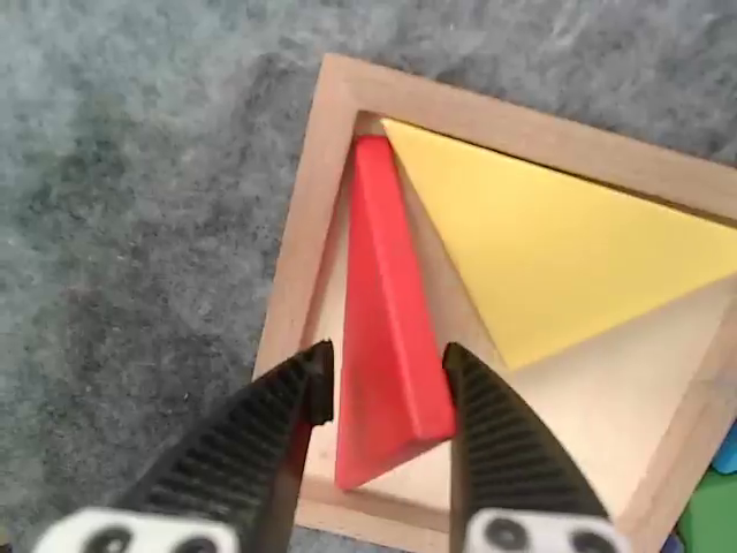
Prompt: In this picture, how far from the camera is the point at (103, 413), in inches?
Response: Roughly 5.9 inches

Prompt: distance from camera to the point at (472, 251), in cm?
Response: Roughly 12.4 centimeters

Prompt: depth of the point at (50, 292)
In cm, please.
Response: Roughly 14.0 centimeters

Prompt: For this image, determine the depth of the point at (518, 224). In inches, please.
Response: Roughly 4.8 inches

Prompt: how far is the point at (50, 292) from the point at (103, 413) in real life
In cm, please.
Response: Roughly 3.7 centimeters

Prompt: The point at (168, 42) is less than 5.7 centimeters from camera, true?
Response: No

